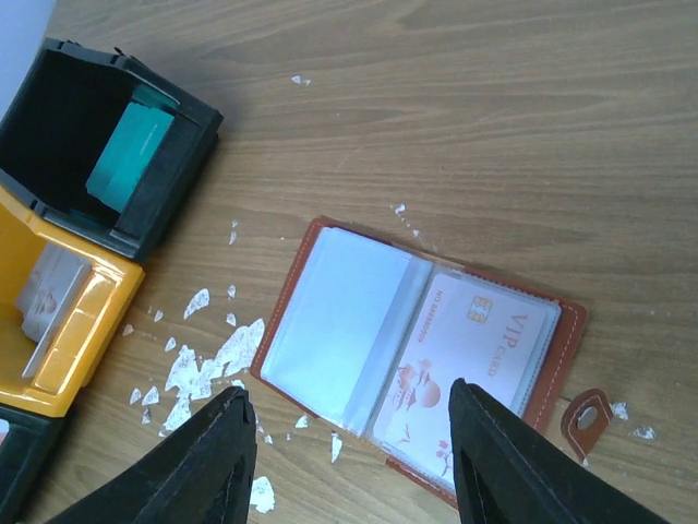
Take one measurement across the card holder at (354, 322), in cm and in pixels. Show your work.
Actual size ≈ 15.7 cm
Edge pixels: (274, 308), (549, 417)
Apparent size = sqrt((549 - 274)^2 + (417 - 308)^2) = 296 px
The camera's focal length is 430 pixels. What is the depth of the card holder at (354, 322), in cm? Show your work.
Distance = focal length * actual size / apparent size = 430 * 15.7 / 296 = 22.8 cm
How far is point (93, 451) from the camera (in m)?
0.311
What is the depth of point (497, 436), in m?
0.068
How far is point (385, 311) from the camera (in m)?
0.220
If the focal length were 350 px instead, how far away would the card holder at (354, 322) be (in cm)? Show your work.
Distance = focal length * actual size / apparent size = 350 * 15.7 / 296 = 18.6 cm
